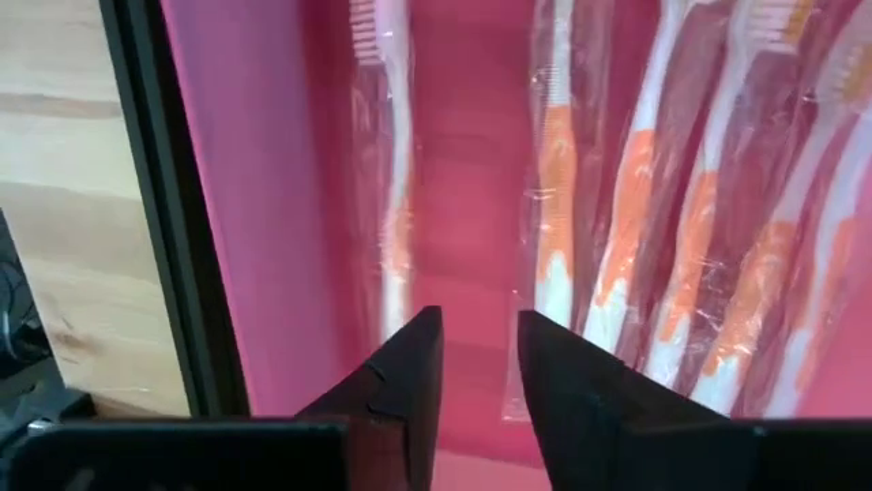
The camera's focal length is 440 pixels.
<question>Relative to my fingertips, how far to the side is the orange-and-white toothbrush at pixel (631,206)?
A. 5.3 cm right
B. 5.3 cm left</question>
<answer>A</answer>
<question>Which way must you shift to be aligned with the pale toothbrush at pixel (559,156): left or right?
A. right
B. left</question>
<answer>A</answer>
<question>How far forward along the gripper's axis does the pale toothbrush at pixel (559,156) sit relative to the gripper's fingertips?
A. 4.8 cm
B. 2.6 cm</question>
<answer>A</answer>
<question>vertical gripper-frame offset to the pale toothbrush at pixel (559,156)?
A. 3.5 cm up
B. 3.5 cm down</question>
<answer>A</answer>
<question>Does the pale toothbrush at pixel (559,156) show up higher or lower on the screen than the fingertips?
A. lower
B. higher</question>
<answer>B</answer>
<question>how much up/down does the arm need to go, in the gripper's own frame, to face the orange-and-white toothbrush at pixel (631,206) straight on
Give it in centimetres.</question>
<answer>1.9 cm up</answer>
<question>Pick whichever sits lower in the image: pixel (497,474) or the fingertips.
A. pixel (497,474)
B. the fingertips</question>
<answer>A</answer>
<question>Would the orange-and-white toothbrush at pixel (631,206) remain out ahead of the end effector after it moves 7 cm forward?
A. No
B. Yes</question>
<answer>A</answer>
